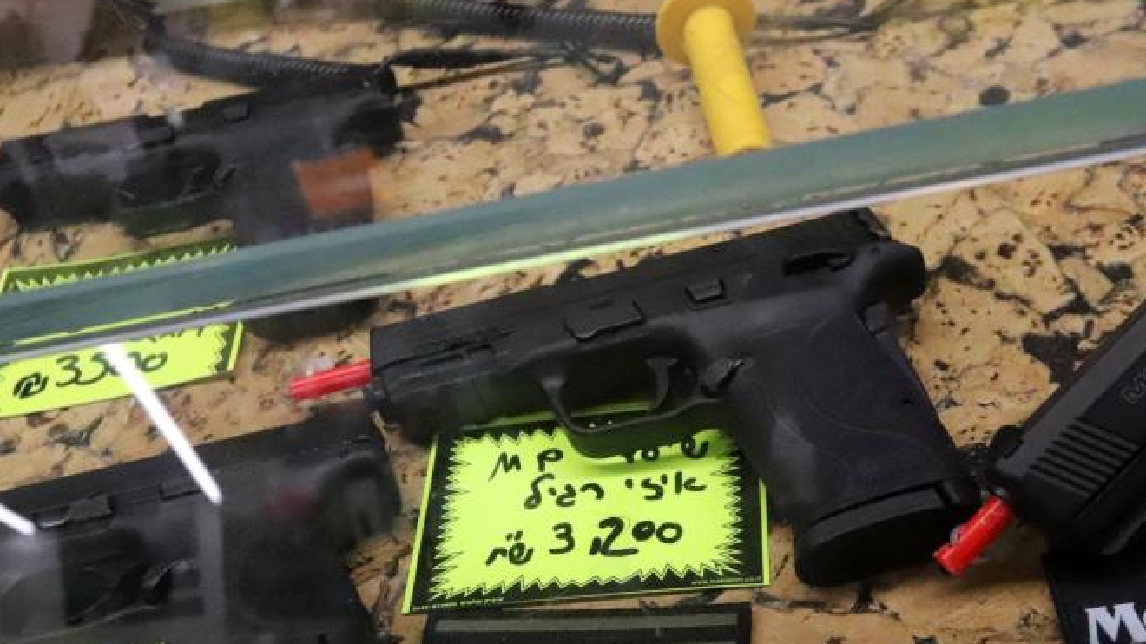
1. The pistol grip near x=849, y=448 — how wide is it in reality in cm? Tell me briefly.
5.0 centimeters or so.
